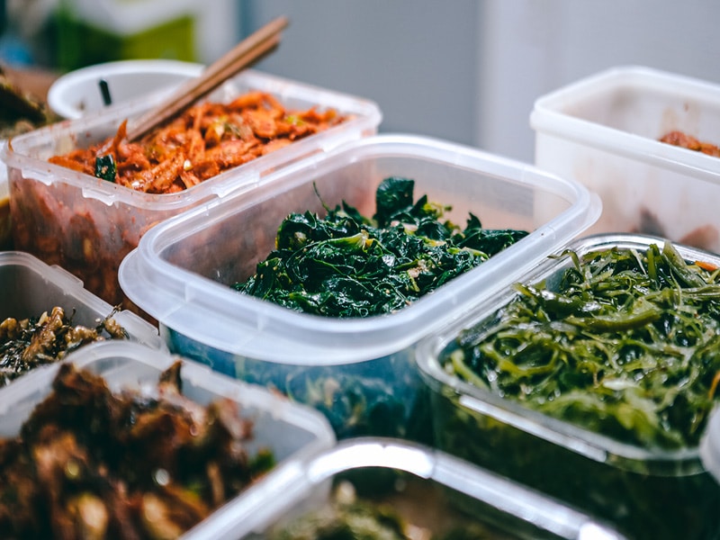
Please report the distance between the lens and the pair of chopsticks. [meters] It's about 0.632 meters away.
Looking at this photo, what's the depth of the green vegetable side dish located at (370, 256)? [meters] Somewhere near 0.531 meters.
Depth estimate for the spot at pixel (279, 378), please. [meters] Looks like 0.466 meters.
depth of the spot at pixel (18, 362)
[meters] About 0.507 meters from the camera.
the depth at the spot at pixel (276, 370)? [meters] It's 0.466 meters away.
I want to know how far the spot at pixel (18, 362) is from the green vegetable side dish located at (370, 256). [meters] Roughly 0.155 meters.
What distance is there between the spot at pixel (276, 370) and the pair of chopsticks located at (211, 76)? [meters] Approximately 0.221 meters.
